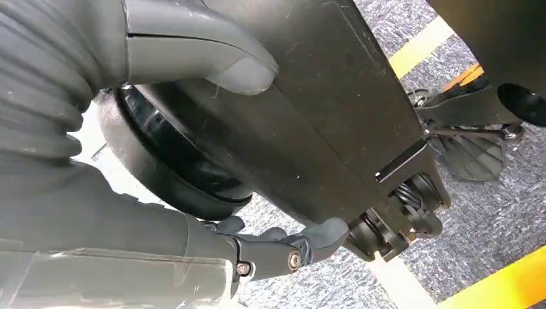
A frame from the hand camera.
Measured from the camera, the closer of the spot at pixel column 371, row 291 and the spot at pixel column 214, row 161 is the spot at pixel column 214, row 161.
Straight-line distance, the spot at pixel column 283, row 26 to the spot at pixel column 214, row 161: 5.8 cm.
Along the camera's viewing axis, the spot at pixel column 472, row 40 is 16.9 cm out.
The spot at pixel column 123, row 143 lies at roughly 11.5 cm from the camera.
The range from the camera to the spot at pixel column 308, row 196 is 13.5 cm.
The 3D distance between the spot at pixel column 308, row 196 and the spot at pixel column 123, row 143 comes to 8.5 cm.
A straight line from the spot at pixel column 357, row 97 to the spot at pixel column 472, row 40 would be 11.4 cm long.
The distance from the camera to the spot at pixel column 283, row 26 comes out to 9.5 cm.
